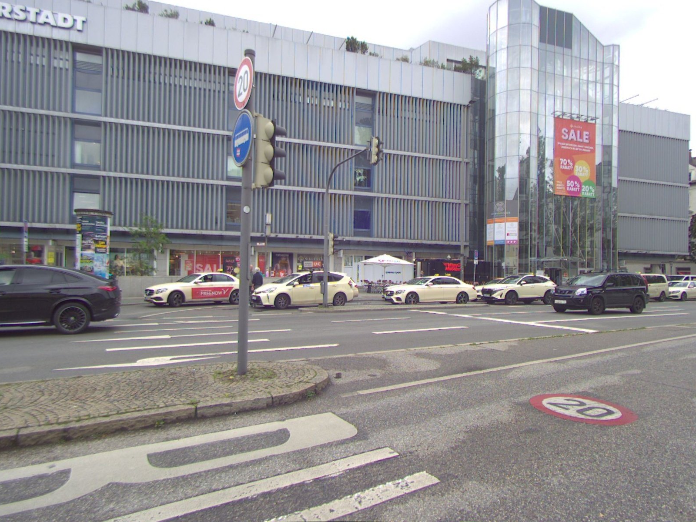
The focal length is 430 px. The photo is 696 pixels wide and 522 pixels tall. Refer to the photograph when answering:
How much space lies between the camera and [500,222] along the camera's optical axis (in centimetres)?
3840

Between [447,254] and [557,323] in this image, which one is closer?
[557,323]

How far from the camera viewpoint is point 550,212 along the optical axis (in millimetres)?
39259

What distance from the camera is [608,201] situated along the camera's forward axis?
41403mm

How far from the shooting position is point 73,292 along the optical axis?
389 inches

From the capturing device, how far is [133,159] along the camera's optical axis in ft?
109

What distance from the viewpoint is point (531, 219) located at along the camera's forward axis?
3858 centimetres

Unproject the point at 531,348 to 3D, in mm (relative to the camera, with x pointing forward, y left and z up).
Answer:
(7687, -3274, -1494)

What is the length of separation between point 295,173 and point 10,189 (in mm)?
20979

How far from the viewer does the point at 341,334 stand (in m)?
9.70

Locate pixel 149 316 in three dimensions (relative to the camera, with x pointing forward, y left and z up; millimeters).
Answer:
(12952, 6048, -1638)

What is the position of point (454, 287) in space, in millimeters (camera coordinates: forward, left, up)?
(21853, -5430, -1295)

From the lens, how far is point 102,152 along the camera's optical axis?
3265cm

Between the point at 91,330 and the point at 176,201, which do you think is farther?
the point at 176,201

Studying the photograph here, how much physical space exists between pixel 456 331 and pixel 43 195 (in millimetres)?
33234

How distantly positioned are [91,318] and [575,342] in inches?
418

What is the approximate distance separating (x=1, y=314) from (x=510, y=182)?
37126 mm

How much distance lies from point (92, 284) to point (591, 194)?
42.8 metres

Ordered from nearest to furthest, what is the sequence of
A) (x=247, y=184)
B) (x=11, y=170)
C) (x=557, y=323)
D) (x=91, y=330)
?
(x=247, y=184), (x=91, y=330), (x=557, y=323), (x=11, y=170)

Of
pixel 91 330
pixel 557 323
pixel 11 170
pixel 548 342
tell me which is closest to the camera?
pixel 548 342

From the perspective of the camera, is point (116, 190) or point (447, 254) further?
point (447, 254)

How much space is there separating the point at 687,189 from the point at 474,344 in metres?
73.6

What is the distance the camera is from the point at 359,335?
32.1 ft
